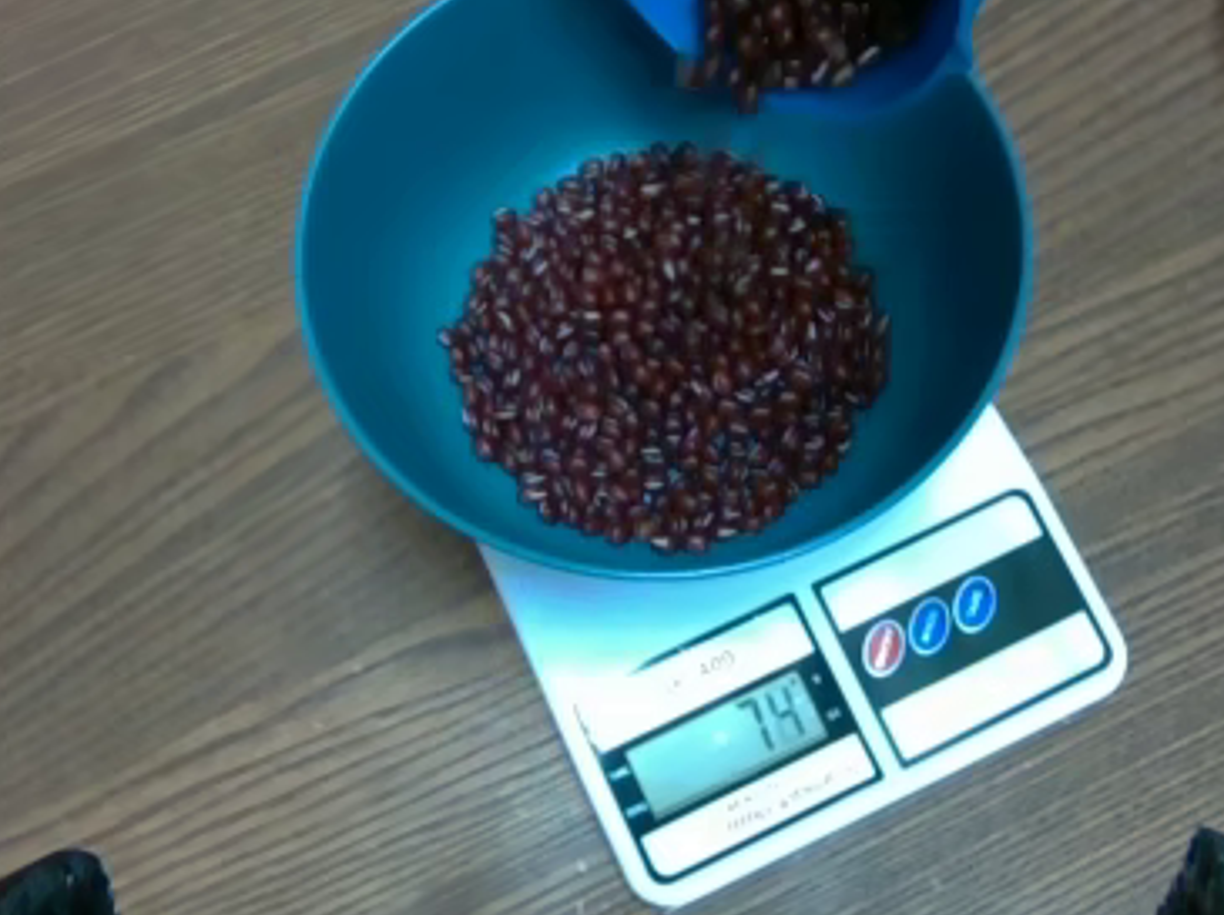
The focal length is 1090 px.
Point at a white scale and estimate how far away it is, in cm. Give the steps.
Location: (772, 695)
Endpoints: (561, 739), (1057, 516)
Size in pixels = √((1057 − 561)² + (739 − 516)²) = 544 px
Actual size ≈ 15.3 cm
Depth = focal length × actual size / size in pixels = 1090 × 15.3 / 544 = 30.7 cm
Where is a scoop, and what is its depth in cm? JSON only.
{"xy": [954, 15], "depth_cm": 23.7}
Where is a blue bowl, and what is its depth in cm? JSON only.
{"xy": [511, 88], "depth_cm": 29.4}
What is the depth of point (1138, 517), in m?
0.328
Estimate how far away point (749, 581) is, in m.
0.305
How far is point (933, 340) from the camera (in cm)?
28.5
